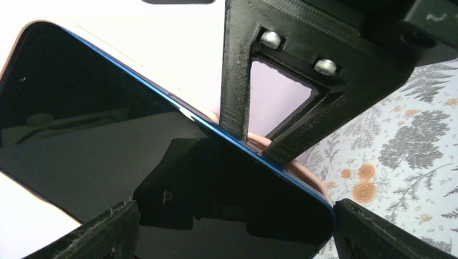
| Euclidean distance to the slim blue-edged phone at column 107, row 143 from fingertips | 60 millimeters |
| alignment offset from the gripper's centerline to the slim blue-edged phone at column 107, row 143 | left by 53 millimeters and up by 25 millimeters |
